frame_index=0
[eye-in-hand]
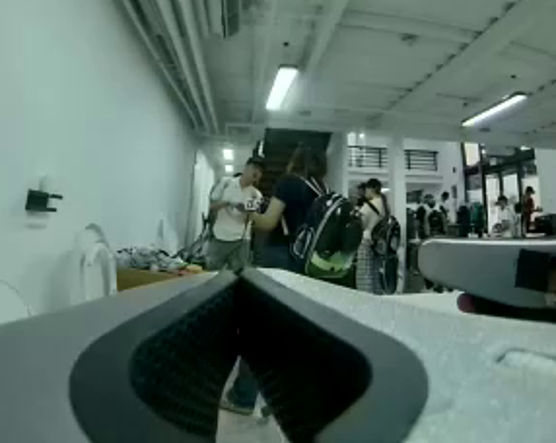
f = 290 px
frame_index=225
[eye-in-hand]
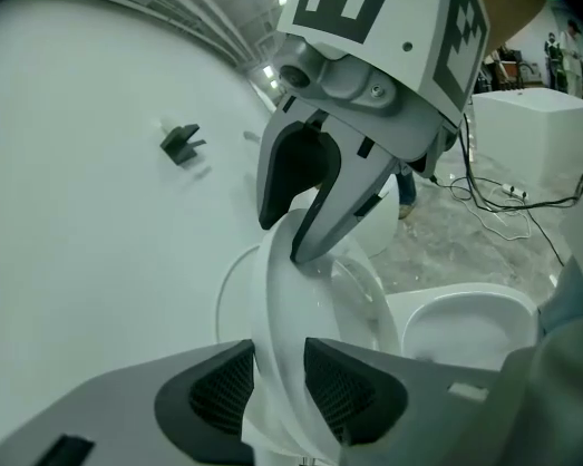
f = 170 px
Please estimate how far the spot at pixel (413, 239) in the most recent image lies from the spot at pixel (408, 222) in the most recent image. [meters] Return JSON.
{"estimate_m": 0.16}
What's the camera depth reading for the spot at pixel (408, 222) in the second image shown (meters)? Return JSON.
{"estimate_m": 1.06}
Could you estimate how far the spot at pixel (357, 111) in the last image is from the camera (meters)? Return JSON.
{"estimate_m": 0.08}
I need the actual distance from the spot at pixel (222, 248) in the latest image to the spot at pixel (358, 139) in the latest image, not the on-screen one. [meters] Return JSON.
{"estimate_m": 0.57}
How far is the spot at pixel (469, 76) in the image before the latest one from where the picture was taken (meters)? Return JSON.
{"estimate_m": 3.17}
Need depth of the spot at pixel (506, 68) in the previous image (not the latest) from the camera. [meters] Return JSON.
{"estimate_m": 2.89}
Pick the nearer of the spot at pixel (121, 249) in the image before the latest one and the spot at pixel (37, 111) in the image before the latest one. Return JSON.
{"estimate": "spot at pixel (37, 111) in the image before the latest one"}
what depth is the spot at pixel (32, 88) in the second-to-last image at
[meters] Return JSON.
{"estimate_m": 0.95}
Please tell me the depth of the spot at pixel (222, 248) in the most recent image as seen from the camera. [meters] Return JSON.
{"estimate_m": 0.57}
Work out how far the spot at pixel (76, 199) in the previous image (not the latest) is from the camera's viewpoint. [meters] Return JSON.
{"estimate_m": 1.56}
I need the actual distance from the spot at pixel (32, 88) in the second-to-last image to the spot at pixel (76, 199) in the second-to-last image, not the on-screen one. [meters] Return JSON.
{"estimate_m": 0.76}
